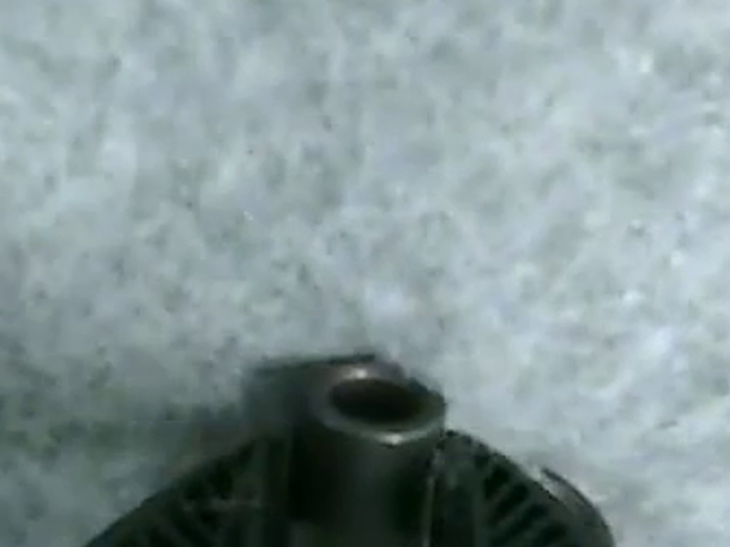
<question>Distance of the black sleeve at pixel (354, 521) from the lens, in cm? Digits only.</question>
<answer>11.0</answer>
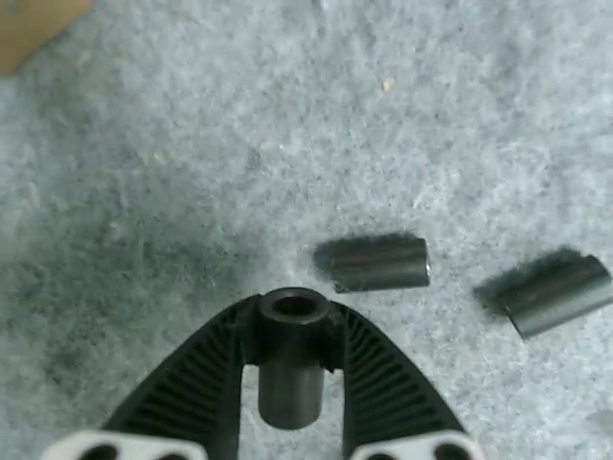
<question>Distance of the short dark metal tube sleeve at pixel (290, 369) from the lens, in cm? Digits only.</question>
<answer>11.1</answer>
